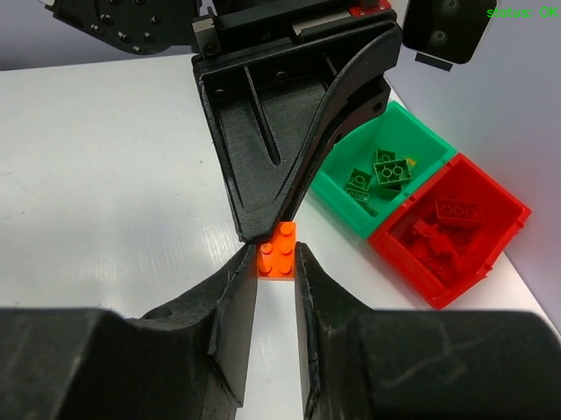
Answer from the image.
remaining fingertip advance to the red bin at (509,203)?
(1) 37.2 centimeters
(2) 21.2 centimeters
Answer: (2)
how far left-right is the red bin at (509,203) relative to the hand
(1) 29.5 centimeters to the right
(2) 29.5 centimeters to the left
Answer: (1)
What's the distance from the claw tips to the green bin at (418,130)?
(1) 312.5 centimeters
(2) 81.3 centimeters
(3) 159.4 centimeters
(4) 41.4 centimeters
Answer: (4)
